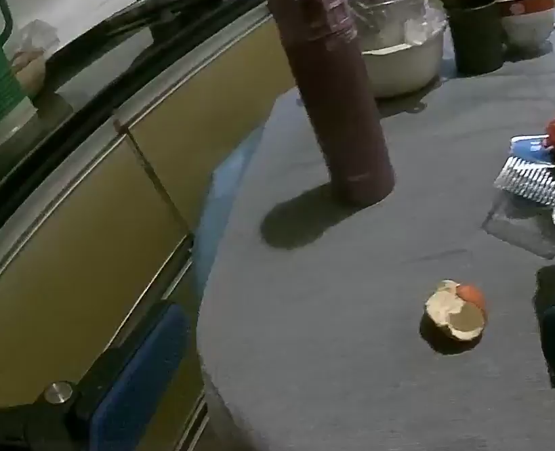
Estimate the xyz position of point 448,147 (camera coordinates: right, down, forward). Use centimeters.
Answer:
(18.7, -8.5, 42.3)

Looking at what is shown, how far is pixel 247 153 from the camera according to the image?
22.36 inches

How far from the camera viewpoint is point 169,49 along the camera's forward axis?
567 millimetres

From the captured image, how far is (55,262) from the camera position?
458 millimetres

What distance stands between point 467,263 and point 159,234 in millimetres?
433

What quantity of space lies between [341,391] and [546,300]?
0.165 meters

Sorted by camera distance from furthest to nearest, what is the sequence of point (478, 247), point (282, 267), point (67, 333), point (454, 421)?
point (67, 333) > point (282, 267) > point (478, 247) > point (454, 421)

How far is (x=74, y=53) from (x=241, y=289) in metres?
0.886

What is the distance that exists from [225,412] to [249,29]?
0.634m

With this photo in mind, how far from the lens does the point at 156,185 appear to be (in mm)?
583

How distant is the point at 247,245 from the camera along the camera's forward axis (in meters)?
0.429

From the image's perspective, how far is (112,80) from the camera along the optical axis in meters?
0.512

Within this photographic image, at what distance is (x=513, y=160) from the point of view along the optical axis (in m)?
0.319

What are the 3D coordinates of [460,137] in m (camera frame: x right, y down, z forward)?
(0.204, -0.099, 0.428)

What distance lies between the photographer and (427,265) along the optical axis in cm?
32.7

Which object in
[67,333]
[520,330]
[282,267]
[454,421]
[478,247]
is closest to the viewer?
[454,421]

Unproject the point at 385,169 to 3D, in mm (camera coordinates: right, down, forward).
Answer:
(105, -54, 394)

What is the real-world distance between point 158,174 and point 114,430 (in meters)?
0.534

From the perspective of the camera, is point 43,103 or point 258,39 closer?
point 43,103

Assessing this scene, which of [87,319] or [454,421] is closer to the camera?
[454,421]

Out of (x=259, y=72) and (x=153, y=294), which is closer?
(x=153, y=294)

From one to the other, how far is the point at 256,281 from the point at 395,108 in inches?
11.87

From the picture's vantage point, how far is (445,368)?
0.259 meters
